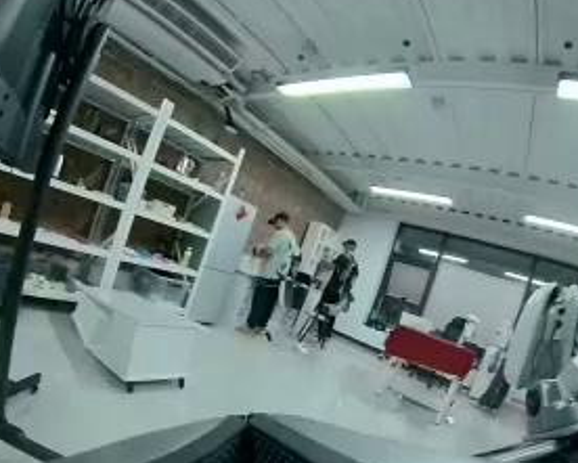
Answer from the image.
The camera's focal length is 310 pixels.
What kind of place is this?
It looks like an indoor workshop or lab with a pale, shiny floor.
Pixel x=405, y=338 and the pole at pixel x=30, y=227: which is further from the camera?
pixel x=405, y=338
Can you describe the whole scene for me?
The view is tilted and shows a large room with a pale floor and bright strip lights on the ceiling. White shelves full of assorted items stand on the left, with two people standing near the far end of the room. On the right there is a table with a red covering, some robotic-looking equipment and a dark-framed window behind.
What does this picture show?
It shows a tilted view of a bright room with stocked white shelves, two people standing in the background and a red-covered table.
